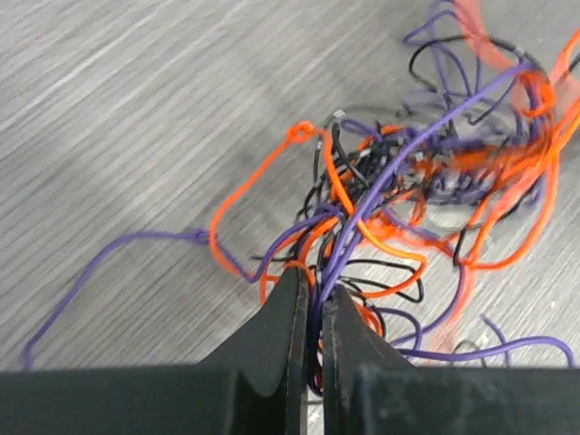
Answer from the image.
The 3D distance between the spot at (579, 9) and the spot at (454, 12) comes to 89 millimetres.
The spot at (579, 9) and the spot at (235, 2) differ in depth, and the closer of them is the spot at (235, 2).
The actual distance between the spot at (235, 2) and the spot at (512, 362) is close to 213 millimetres.
